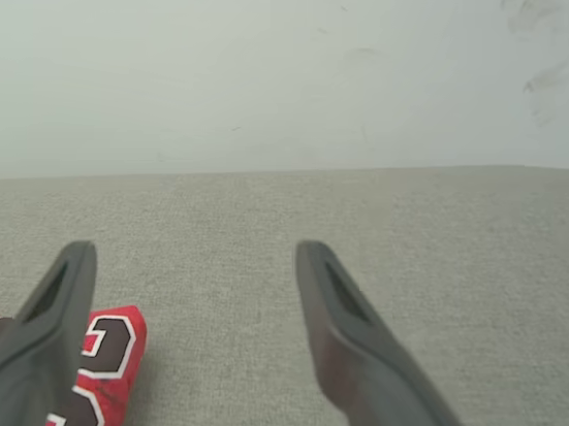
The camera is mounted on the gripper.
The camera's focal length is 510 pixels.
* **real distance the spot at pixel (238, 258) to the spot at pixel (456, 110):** 46 centimeters
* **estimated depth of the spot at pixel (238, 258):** 35 centimeters
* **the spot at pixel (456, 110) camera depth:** 70 centimeters
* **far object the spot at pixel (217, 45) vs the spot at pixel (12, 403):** The spot at pixel (217, 45)
